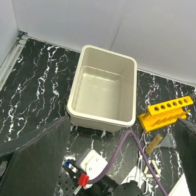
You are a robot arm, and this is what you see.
From the camera, how far is the tan stick near [154, 142]?
698 mm.
Does the width of the bin near [102, 92] exceed 500 mm?
No.
Quick one: depth of the bin near [102, 92]?
749 mm.
